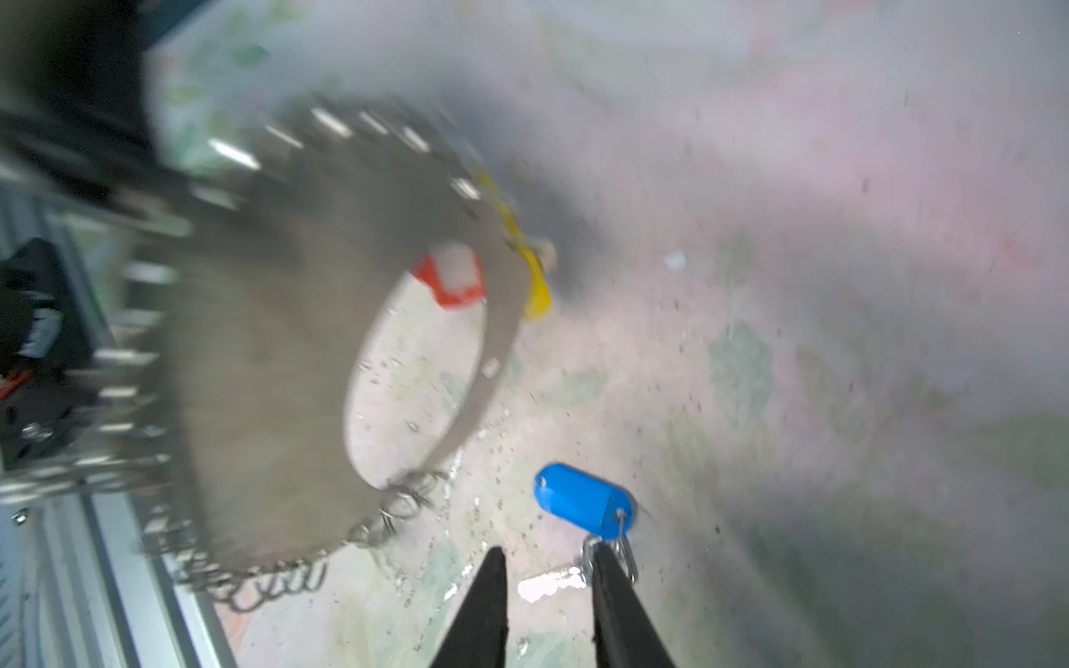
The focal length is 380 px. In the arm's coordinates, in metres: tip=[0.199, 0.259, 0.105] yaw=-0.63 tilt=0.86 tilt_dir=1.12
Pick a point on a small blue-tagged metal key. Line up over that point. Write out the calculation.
Small blue-tagged metal key: at (583, 502)
Going straight down, the gripper lands at: (580, 537)
Offset right in the image ≈ 0.002 m
Offset up in the image ≈ 0.014 m
Image right, in the arm's axes = (cos(yaw), sin(yaw)) = (cos(-0.63), sin(-0.63)) = (0.808, -0.589)
Image up, in the arm's axes = (-sin(yaw), cos(yaw)) = (0.589, 0.808)
Move = offset right × image right + offset up × image up = 0.002 × (0.808, -0.589) + 0.014 × (0.589, 0.808) = (0.010, 0.010) m
Goal = tip + move = (0.199, 0.259) + (0.010, 0.010) = (0.209, 0.269) m
Distance to move = √(0.010² + 0.010²) = 0.014 m
Lined up to begin with (within 0.02 m)? 0.014 < 0.02, so yes
